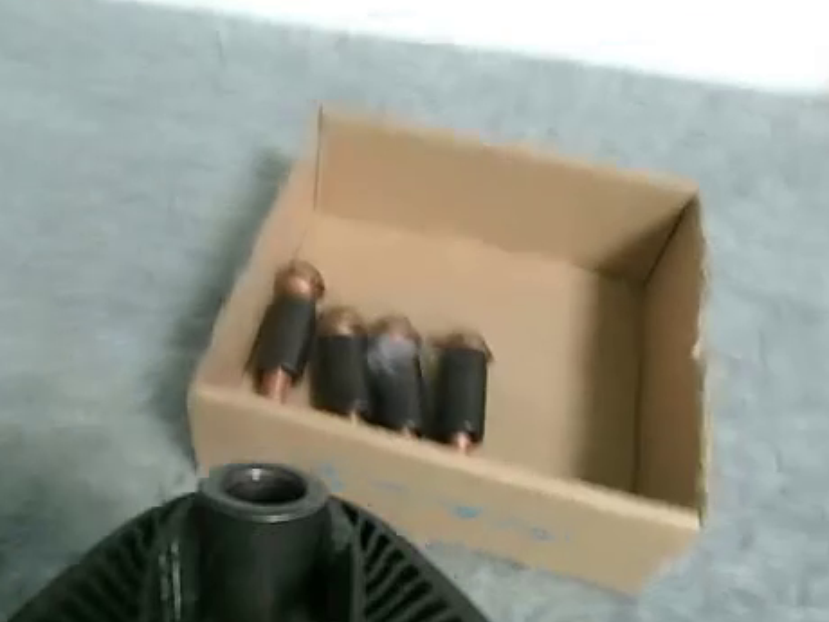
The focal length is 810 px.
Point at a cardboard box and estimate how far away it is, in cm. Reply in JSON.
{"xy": [563, 258], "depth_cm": 34.9}
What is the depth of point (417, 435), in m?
0.282
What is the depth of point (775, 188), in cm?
39.1
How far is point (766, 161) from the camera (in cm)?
40.4
